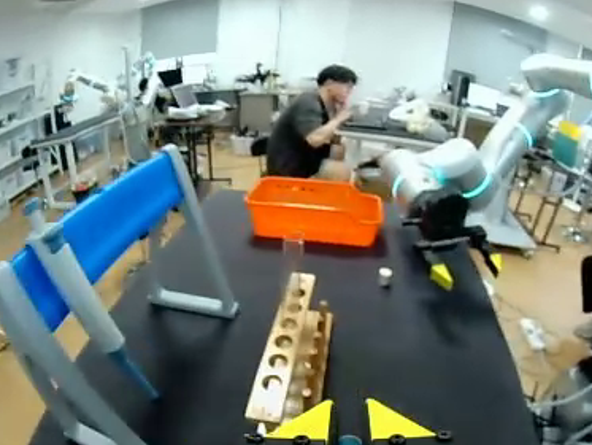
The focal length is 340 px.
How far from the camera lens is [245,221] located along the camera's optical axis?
0.82m

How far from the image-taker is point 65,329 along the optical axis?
147.4 cm

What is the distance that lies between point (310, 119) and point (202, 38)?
4663mm

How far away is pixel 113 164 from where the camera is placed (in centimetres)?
367.4

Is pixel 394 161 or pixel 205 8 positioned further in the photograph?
pixel 205 8

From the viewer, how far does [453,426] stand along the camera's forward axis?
1.090ft

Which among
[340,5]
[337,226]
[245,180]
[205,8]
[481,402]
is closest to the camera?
[481,402]

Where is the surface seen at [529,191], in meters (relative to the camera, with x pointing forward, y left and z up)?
(3.336, -2.739, 0.479)

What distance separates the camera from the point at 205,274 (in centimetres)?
62.9

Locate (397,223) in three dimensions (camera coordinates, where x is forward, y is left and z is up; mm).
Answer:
(828, -255, 1)

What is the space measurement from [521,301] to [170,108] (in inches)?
106.57

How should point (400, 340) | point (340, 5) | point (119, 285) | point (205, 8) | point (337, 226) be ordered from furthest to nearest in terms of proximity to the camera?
point (205, 8) > point (340, 5) > point (119, 285) > point (337, 226) > point (400, 340)

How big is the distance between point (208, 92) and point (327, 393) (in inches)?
218.59

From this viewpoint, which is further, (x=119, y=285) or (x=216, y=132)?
(x=216, y=132)

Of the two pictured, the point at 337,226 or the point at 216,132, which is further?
the point at 216,132

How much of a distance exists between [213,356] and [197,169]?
2.99m

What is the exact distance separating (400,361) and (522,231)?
2467 mm

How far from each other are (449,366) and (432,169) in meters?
0.41

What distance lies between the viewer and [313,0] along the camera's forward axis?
449.8 centimetres

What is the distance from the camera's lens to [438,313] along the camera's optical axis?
526mm

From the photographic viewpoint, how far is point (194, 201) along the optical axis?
453 millimetres

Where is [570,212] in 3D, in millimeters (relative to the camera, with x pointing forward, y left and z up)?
(3098, -3266, 273)

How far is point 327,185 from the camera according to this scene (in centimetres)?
81.6
